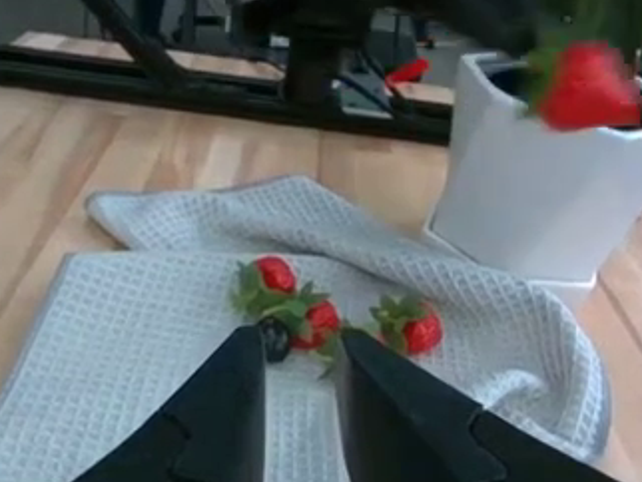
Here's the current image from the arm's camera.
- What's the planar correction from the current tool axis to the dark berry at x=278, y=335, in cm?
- Right 0.3 centimetres; down 11.7 centimetres
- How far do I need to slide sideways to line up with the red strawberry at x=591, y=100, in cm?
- Right 11.1 centimetres
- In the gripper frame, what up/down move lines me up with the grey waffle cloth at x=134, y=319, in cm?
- Down 11.7 centimetres
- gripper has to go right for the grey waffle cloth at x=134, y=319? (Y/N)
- N
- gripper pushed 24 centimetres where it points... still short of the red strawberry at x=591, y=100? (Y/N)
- N
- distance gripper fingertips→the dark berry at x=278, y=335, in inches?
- Roughly 9.9 inches
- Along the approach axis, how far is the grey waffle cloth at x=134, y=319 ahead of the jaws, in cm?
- Roughly 24.2 centimetres
